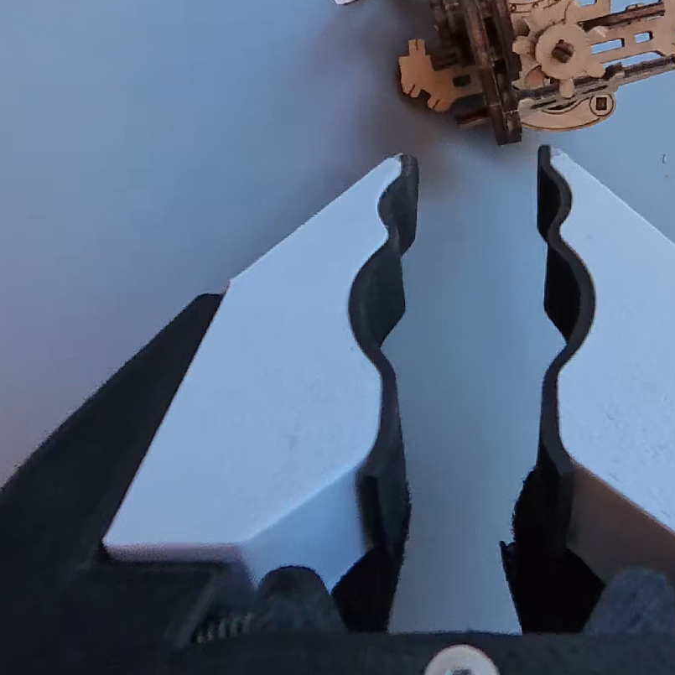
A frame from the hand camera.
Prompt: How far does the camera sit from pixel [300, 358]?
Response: 8.9 centimetres.

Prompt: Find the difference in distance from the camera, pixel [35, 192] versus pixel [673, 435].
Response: 6.6 centimetres.

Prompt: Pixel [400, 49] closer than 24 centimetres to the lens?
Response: Yes.

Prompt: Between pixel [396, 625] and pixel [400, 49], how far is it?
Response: 13.1 centimetres.

